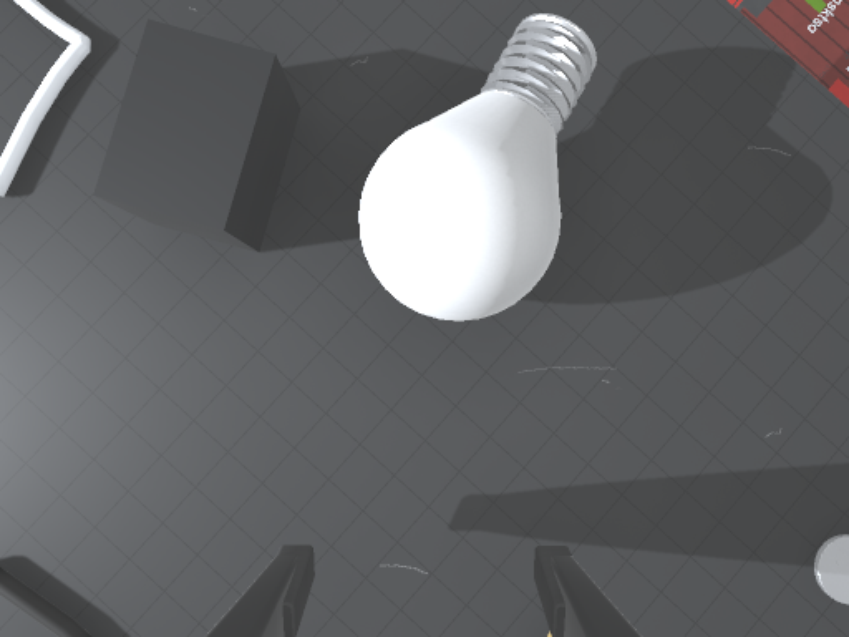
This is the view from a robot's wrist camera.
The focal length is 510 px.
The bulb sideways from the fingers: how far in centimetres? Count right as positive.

+1.3

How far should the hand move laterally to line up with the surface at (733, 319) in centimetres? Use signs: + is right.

+10.5

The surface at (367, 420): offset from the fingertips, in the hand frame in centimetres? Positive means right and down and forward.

-1.9, -2.8, +3.2

